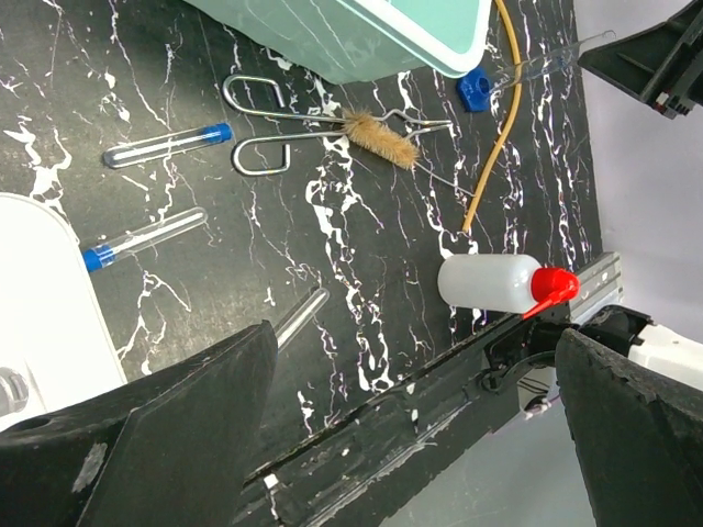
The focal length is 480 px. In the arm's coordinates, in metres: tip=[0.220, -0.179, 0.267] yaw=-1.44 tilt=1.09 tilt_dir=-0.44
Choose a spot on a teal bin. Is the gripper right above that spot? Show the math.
Teal bin: pixel (354, 38)
Spot straight below the gripper: (153, 285)
Gap right in the picture ≈ 0.094 m
Gap up in the picture ≈ 0.165 m
Picture right, in the arm's axes = (cos(yaw), sin(yaw)) = (cos(-1.44), sin(-1.44)) = (0.130, -0.991)
Picture up, in the arm's axes = (-sin(yaw), cos(yaw)) = (0.991, 0.130)
Move = gap right · picture right + gap up · picture up = 0.094 · (0.130, -0.991) + 0.165 · (0.991, 0.130) = (0.176, -0.072) m
New position = tip + move = (0.220, -0.179) + (0.176, -0.072) = (0.396, -0.251) m
Distance to move = √(0.176² + (-0.072)²) = 0.190 m
Lined up (within 0.02 m)? 0.190 ≥ 0.02, so no
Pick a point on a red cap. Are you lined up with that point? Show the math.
Red cap: pixel (555, 282)
Spot straight below the gripper: (153, 285)
Gap right in the picture ≈ 0.296 m
Gap up in the picture ≈ -0.006 m
Picture right, in the arm's axes = (cos(yaw), sin(yaw)) = (cos(-1.44), sin(-1.44)) = (0.130, -0.991)
Picture up, in the arm's axes = (-sin(yaw), cos(yaw)) = (0.991, 0.130)
Move = gap right · picture right + gap up · picture up = 0.296 · (0.130, -0.991) + (-0.006) · (0.991, 0.130) = (0.033, -0.294) m
New position = tip + move = (0.220, -0.179) + (0.033, -0.294) = (0.253, -0.473) m
Distance to move = √(0.033² + (-0.294)²) = 0.296 m
Lined up (within 0.02 m)? 0.296 ≥ 0.02, so no
